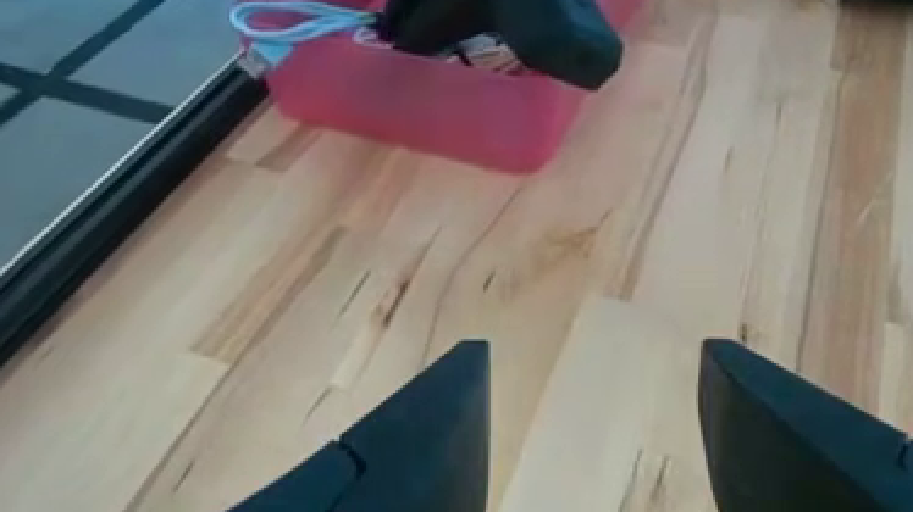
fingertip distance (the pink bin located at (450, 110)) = 31.4 cm
